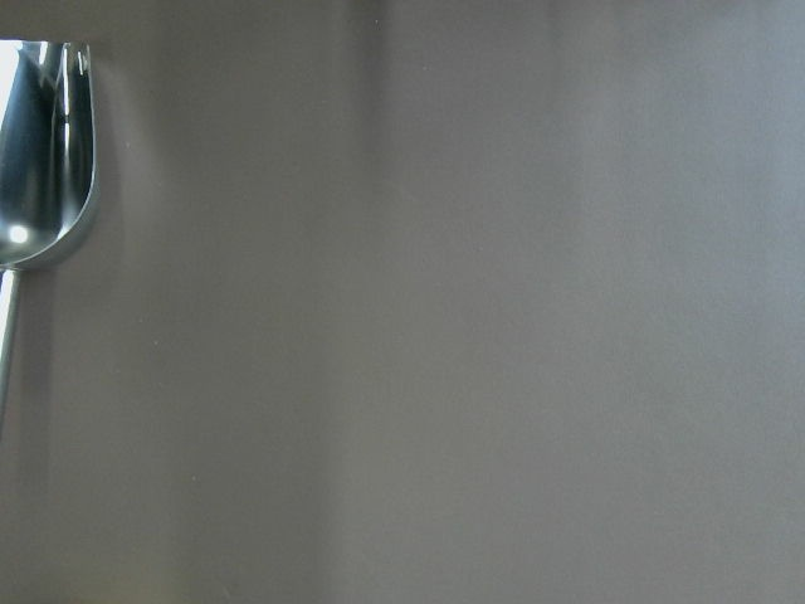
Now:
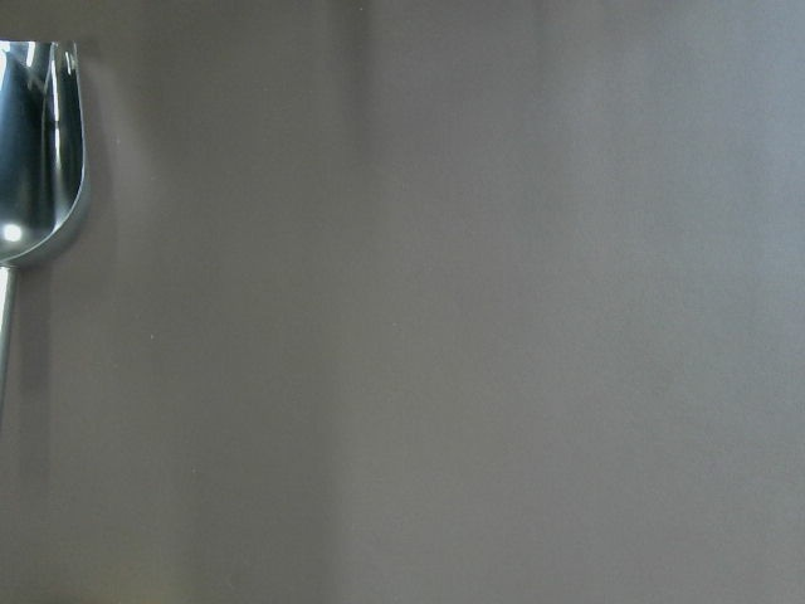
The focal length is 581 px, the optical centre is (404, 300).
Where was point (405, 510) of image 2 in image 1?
[406, 524]
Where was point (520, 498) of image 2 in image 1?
[520, 515]
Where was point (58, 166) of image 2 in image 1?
[67, 167]
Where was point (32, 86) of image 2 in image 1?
[43, 84]
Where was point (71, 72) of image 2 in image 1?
[83, 72]
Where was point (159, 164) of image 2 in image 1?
[169, 169]
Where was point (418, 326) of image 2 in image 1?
[424, 340]
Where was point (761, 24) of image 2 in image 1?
[774, 52]
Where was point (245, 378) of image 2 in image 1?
[250, 387]
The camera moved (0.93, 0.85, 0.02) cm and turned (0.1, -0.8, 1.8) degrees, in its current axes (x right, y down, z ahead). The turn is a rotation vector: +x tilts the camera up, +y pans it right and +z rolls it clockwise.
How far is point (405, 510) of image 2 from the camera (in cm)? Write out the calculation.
Same point in image 1: (406, 524)
Lens distortion: small
With the camera's turn undone = (406, 524) rotated by (-0.1, 0.8, -1.8) degrees = (421, 525)
Parallax in x = 421 - 405 = 16 px
Pixels from centre = 421 - 404 = 17 px
Depth = (focal length * move right - pixels from centre * move ahead) / parallax = (581 * 0.93 - 17 * 0.02) / 16 = (540.33 - 0.34) / 16 = 539.99 / 16 = 33.7 cm
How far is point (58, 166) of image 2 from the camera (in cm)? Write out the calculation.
Same point in image 1: (67, 167)
Lens distortion: small
With the camera's turn undone = (67, 167) rotated by (-0.1, 0.8, -1.8) degrees = (74, 180)
Parallax in x = 74 - 58 = 16 px
Pixels from centre = 74 - 404 = -330 px
Depth = (focal length * move right - pixels from centre * move ahead) / parallax = (581 * 0.93 - (-330) * 0.02) / 16 = (540.33 - (-6.6)) / 16 = 546.93 / 16 = 34.2 cm
